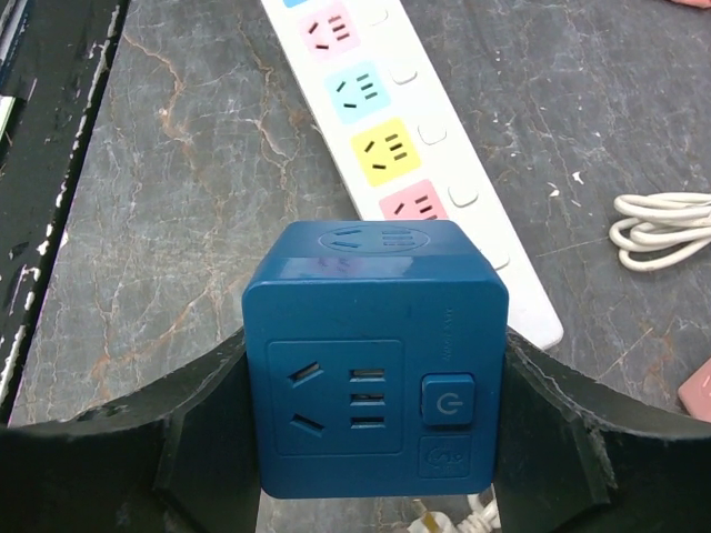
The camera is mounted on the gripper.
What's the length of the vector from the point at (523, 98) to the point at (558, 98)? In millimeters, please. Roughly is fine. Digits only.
30

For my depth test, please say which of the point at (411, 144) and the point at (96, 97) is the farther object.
point at (96, 97)

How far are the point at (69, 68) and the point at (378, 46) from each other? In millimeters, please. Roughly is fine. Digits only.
224

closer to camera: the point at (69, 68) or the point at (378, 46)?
point at (378, 46)

